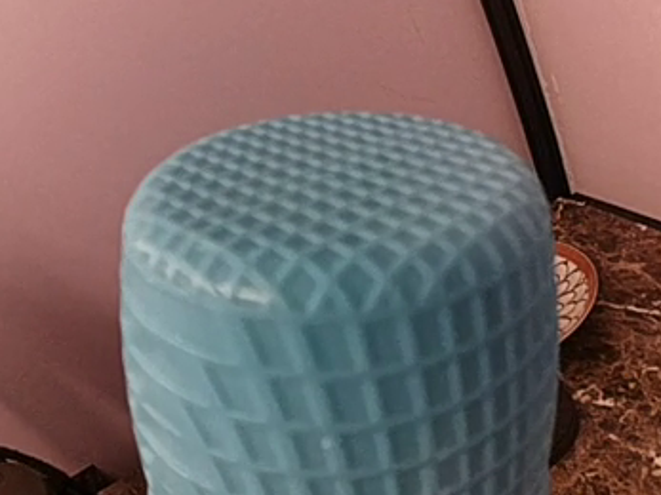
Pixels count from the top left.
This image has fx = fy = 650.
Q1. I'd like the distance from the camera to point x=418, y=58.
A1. Approx. 76.6cm

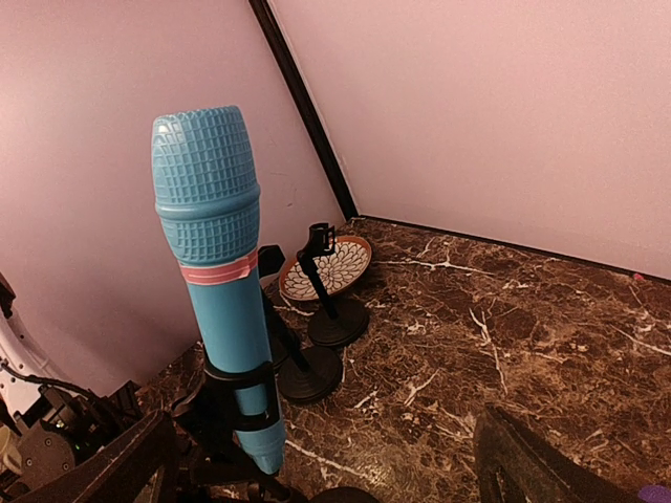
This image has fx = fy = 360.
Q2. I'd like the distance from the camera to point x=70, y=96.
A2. Approx. 53.5cm

